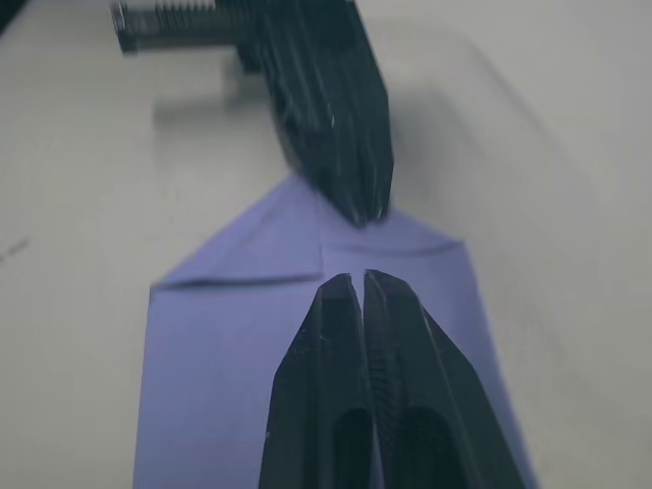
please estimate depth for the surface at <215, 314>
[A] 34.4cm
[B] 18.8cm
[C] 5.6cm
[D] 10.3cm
D
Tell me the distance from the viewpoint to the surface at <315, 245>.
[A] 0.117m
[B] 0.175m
A
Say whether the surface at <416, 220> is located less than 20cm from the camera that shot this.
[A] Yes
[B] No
A
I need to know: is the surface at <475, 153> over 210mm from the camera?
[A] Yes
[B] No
B
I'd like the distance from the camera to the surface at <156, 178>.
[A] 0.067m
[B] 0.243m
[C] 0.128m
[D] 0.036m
C
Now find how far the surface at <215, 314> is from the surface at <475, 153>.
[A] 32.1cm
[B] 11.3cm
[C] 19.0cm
B
